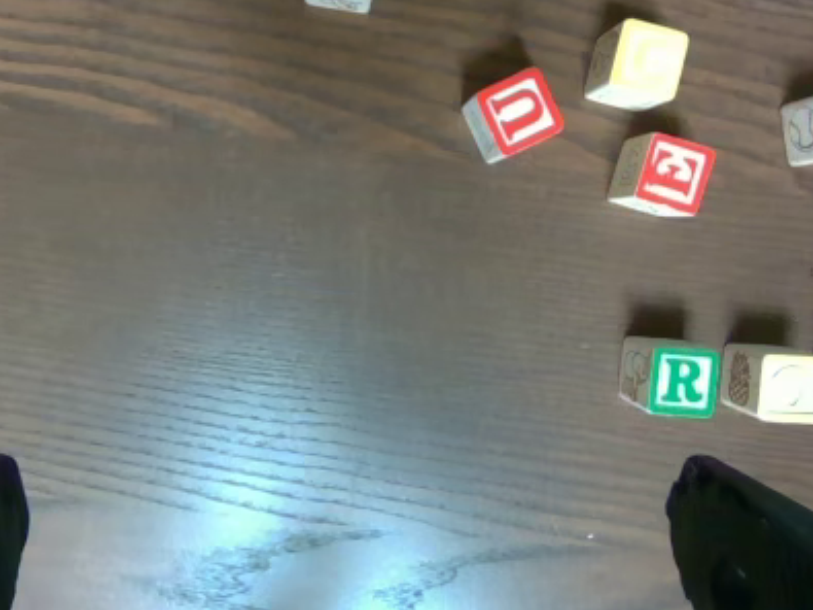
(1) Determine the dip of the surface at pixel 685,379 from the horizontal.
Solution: 1 deg
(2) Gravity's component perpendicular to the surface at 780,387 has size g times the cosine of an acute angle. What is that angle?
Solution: 2 deg
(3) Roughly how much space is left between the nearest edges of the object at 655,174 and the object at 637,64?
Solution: 0.4 inches
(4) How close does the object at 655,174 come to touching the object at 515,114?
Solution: 1.4 inches
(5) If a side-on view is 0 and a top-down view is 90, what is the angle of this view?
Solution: 81 deg
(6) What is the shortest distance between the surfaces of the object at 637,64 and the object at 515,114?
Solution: 0.9 inches
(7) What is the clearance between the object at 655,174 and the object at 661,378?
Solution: 2.2 inches
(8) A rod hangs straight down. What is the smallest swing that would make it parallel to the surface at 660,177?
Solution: 89 deg
